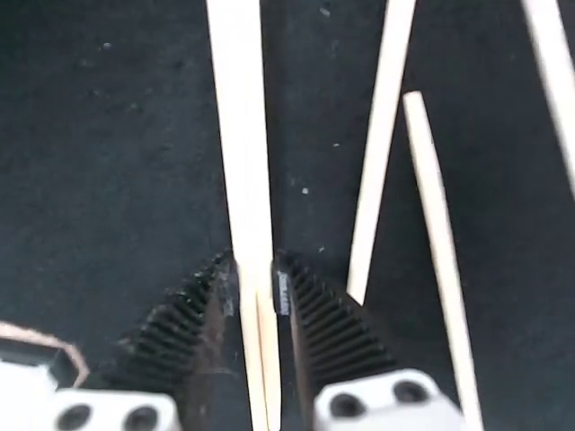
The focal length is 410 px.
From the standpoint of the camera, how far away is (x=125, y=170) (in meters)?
0.113

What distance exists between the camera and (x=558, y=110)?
11.3 cm

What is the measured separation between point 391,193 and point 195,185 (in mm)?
58

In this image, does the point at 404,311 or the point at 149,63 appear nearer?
the point at 149,63

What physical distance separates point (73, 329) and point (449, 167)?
0.131 meters

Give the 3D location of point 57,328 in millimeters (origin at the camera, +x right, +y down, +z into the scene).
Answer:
(-76, 40, 138)

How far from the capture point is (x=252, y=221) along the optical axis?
0.398 feet

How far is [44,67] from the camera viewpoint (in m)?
0.101

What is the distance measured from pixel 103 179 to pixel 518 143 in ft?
0.387

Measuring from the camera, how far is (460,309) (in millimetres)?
144

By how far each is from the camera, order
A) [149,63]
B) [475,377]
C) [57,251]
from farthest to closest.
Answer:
1. [475,377]
2. [57,251]
3. [149,63]

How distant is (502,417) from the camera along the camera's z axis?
0.173 metres

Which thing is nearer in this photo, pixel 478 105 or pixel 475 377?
pixel 478 105

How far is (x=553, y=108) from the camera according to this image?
0.369ft

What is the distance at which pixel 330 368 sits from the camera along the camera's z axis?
3.48 inches

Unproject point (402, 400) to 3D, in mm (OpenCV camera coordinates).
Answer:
(23, 36, 77)

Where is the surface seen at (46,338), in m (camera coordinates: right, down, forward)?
(-0.080, 0.044, 0.140)

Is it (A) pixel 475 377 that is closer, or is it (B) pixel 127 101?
(B) pixel 127 101

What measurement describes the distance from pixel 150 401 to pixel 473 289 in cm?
11.2

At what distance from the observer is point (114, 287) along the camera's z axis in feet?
0.426

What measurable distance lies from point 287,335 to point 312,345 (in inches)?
1.89

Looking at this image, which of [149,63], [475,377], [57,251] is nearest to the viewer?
[149,63]

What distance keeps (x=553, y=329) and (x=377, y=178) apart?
9.7cm
